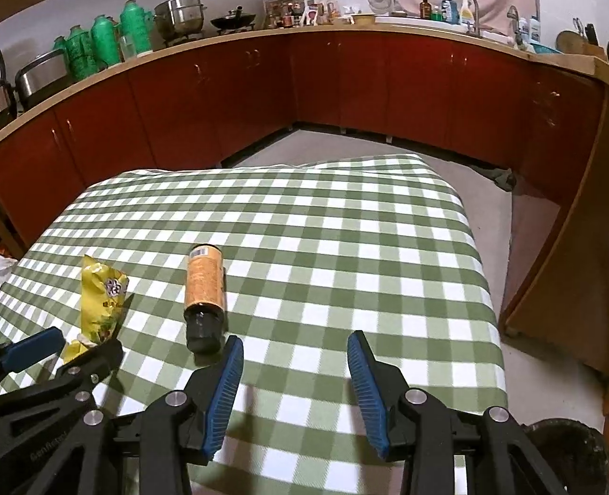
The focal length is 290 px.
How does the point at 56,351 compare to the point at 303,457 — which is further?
the point at 56,351

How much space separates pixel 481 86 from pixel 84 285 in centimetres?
168.3

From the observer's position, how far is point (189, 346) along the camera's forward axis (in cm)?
13.5

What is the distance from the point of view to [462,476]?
0.085 meters

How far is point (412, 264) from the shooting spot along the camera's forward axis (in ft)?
0.608

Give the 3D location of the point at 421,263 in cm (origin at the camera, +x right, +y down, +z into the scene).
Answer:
(8.0, 1.0, 18.5)

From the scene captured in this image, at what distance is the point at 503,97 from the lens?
1089 millimetres

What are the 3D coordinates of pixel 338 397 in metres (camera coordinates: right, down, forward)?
(0.017, 0.071, 0.125)

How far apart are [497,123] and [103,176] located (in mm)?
1909

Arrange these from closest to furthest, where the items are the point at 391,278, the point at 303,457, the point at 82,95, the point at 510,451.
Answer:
the point at 510,451 → the point at 303,457 → the point at 391,278 → the point at 82,95

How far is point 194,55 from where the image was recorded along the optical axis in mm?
1092

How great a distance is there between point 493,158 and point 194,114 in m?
1.602

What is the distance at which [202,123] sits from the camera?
4.250 ft

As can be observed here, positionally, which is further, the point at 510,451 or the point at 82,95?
the point at 82,95

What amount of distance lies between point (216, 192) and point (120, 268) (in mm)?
121

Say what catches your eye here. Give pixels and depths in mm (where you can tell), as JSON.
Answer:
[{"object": "brown cabinet", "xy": [596, 246]}, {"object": "dark bin", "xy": [574, 448]}, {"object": "bottle", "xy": [204, 294], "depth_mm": 151}]

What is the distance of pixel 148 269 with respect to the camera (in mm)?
203

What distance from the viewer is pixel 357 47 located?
1.362m
